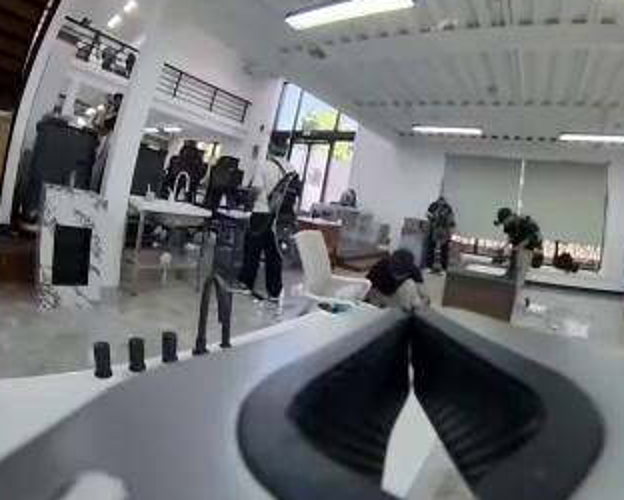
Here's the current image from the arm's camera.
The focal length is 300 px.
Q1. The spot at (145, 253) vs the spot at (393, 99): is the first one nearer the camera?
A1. Yes.

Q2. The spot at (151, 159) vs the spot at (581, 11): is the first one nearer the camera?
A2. No.

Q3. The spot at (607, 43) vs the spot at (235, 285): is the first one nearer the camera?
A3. Yes.

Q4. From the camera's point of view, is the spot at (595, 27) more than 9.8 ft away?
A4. No.

